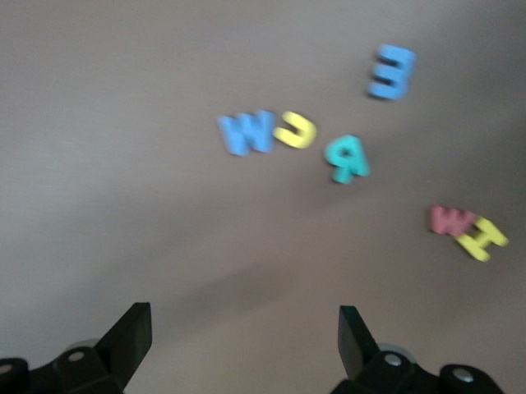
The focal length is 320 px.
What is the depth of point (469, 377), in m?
0.094
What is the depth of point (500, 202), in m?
0.278
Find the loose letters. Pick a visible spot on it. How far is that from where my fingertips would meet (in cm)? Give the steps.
Where the fingertips would meet: pixel (245, 320), depth ≈ 16.4 cm
Loose letters: pixel (337, 156), depth ≈ 25.9 cm
Forward = object depth - fingertip depth = 25.9 - 16.4 = 9.5 cm
Right of the fingertips ≈ 6.9 cm
Down from the fingertips ≈ -9.8 cm
Distance = √(forward² + right² + down²) = √(9.5² + 6.9² + (-9.8)²) = 15.3 cm
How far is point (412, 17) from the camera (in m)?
0.239
